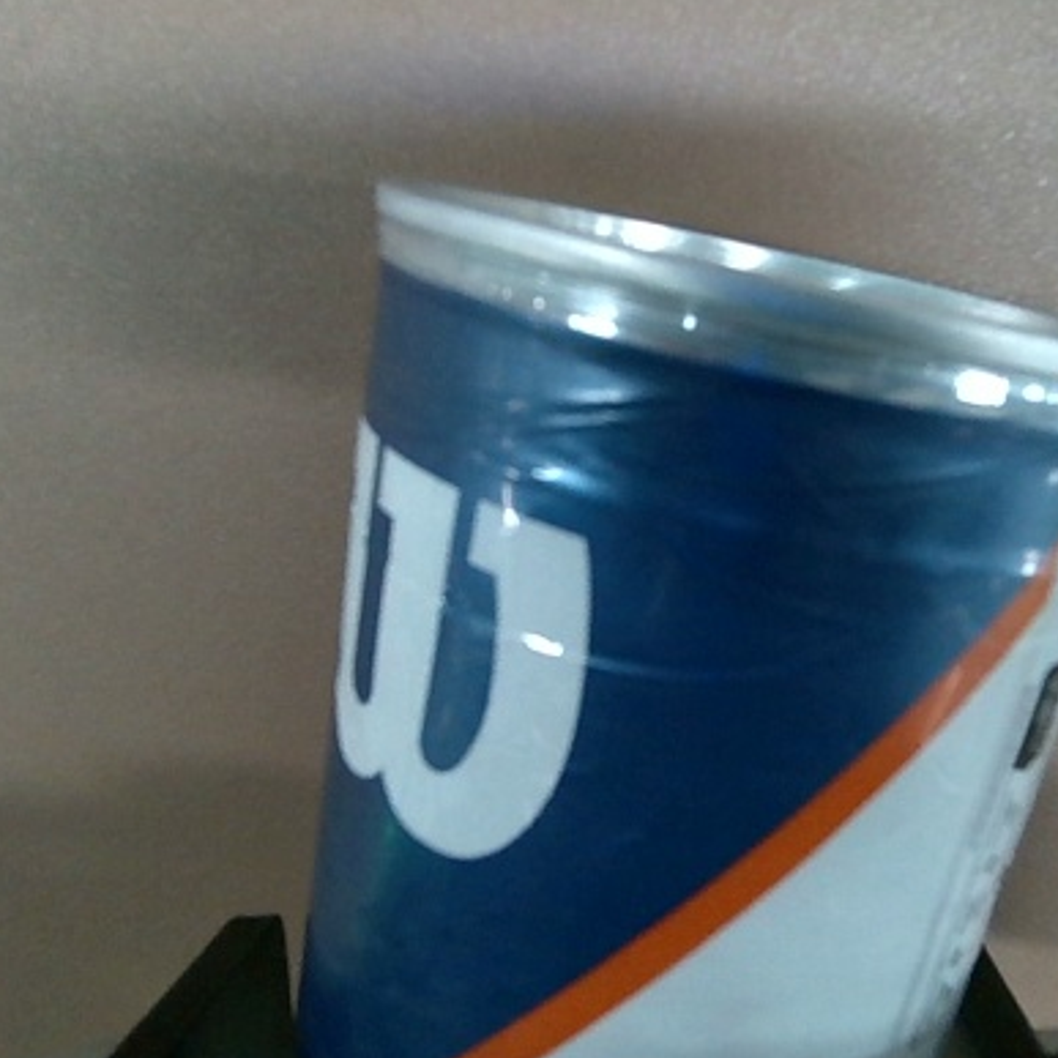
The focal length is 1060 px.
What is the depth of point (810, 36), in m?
0.123
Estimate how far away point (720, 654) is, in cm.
9.4
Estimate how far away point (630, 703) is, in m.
0.095
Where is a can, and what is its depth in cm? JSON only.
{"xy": [739, 534], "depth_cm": 9.2}
